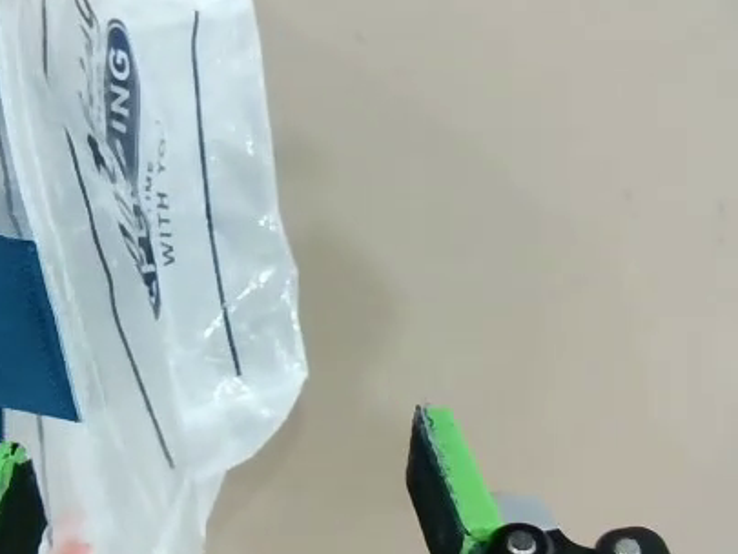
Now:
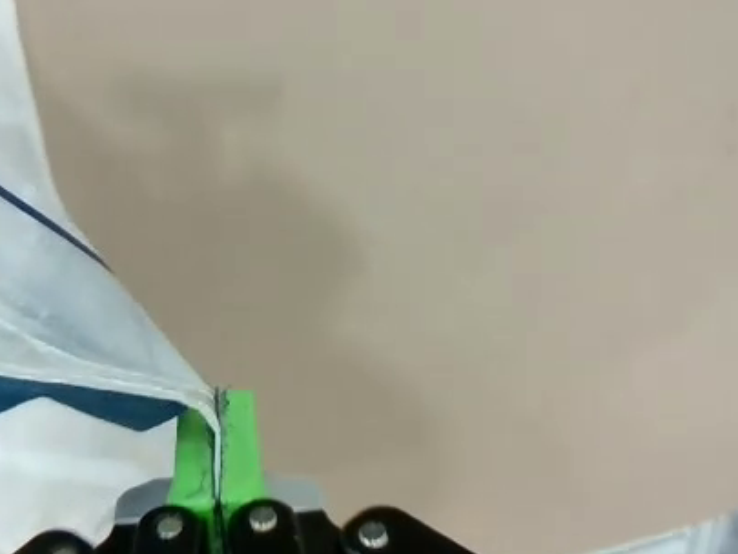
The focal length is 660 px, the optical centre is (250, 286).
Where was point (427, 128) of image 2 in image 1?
[426, 210]
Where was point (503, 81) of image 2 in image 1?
[499, 168]
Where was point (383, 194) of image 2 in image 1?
[384, 268]
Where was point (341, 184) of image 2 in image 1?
[347, 258]
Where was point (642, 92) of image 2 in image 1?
[630, 178]
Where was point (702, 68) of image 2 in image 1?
[690, 155]
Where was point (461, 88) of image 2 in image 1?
[460, 174]
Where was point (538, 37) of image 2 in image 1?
[533, 128]
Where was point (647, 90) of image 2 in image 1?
[635, 176]
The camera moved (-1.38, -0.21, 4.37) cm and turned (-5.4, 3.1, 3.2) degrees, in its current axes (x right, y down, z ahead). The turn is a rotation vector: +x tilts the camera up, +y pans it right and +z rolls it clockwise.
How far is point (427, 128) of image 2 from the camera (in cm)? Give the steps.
Match in image 1: (426, 210)
Lens distortion: too large to triangulate
Depth by eye ≈ 34.4 cm
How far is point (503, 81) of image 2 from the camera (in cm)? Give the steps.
Match in image 1: (499, 168)
Lens distortion: too large to triangulate
Depth by eye ≈ 33.7 cm
